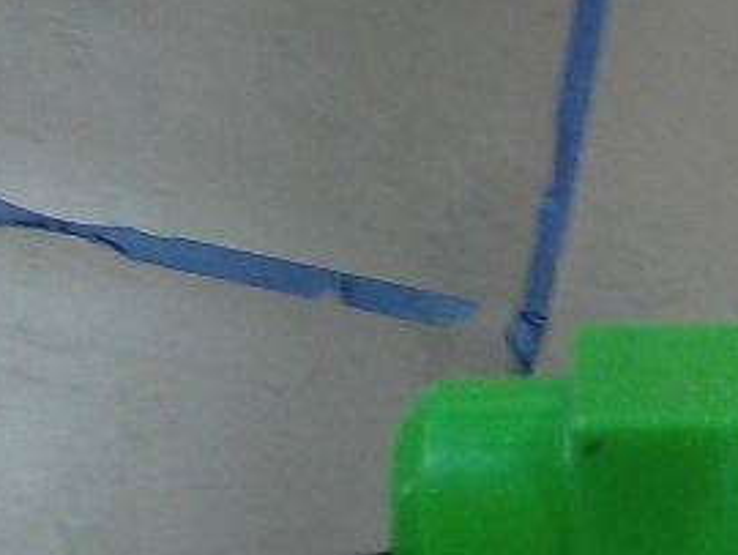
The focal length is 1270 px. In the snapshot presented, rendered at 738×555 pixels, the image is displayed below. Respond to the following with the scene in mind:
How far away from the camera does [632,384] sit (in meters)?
0.140

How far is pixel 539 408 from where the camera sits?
0.481ft

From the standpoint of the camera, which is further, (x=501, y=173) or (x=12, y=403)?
(x=12, y=403)

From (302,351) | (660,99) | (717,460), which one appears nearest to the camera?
(717,460)

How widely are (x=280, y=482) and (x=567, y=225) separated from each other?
11.9 centimetres

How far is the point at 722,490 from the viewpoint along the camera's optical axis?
130 millimetres

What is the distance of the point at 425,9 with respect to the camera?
37.0cm

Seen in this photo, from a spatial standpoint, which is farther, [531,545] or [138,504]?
[138,504]

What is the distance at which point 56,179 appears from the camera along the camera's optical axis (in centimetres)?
40.1

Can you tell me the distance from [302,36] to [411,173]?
0.170 feet

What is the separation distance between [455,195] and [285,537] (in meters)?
0.118

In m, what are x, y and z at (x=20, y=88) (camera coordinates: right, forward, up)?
(-0.104, 0.398, 0.058)

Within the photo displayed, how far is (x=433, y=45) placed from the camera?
37.2cm

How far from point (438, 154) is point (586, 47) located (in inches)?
2.13

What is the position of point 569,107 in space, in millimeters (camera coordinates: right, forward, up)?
(59, 367, 50)

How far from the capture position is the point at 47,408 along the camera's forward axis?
1.357 ft

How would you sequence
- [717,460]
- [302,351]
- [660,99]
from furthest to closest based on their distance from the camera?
1. [302,351]
2. [660,99]
3. [717,460]

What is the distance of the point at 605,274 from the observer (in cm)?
37.3

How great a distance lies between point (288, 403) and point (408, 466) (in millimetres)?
252

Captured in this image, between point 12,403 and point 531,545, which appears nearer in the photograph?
point 531,545

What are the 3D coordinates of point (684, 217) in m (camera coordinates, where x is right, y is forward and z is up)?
(0.093, 0.366, 0.017)

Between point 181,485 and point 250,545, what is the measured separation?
0.028 meters

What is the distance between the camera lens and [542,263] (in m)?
0.376
